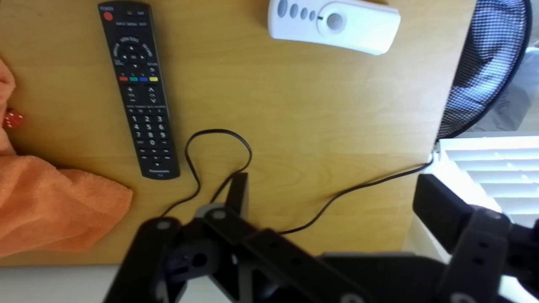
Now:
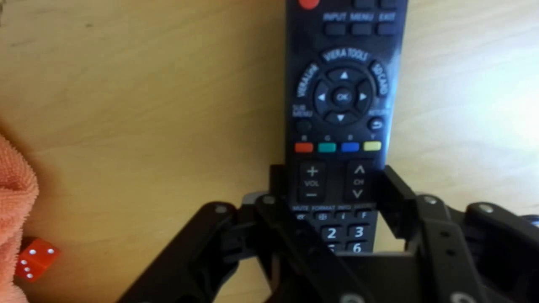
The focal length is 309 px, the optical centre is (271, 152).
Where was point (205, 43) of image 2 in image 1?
[94, 29]
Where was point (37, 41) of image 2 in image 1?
[16, 16]
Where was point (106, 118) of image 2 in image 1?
[49, 56]
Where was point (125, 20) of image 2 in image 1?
[57, 14]
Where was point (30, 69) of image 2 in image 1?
[13, 28]
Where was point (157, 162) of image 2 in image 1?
[74, 81]
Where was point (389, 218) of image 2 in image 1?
on the gripper
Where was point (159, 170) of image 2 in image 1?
[75, 85]
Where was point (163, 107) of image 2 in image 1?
[76, 55]
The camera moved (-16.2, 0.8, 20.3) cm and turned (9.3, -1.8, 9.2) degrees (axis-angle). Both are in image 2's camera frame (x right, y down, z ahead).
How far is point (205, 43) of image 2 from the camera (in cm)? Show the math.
Same point in image 1: (94, 29)
Lens distortion: small
Without the rotation = (94, 29) rotated by (-9.3, 1.8, -9.2) degrees = (101, 112)
Disparity in x = 101 - 205 = -104 px
Pixels from centre = 101 - 271 = -170 px
Depth = (focal length × move right - pixels from centre × move ahead) / disparity = (309 × (-16.2) - (-170) × 20.3) / (-104) = (-5005.8 - (-3451)) / (-104) = -1554.8 / (-104) = 14.9 cm
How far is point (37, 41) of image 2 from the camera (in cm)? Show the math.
Same point in image 1: (16, 16)
Lens distortion: small
Without the rotation = (16, 16) rotated by (-9.3, 1.8, -9.2) degrees = (29, 113)
Disparity in y = 113 - 41 = 72 px
Pixels from centre = 113 - 152 = -39 px
Depth = (focal length × move down - pixels from centre × move ahead) / disparity = (309 × 0.8 - (-39) × 20.3) / 72 = (247.2 - (-791.7)) / 72 = 1038.9 / 72 = 14.4 cm
